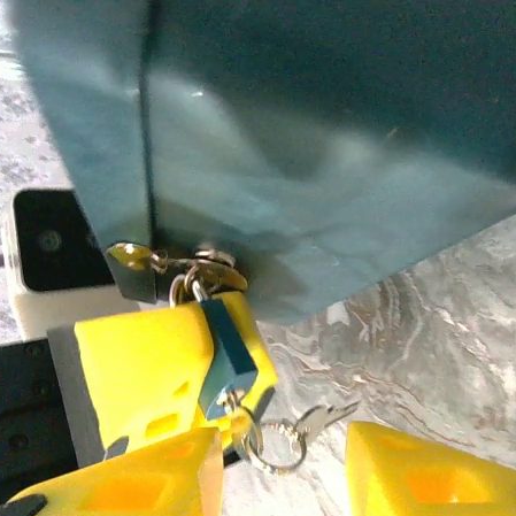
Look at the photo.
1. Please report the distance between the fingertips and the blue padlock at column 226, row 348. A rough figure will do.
The fingertips are 1in from the blue padlock at column 226, row 348.
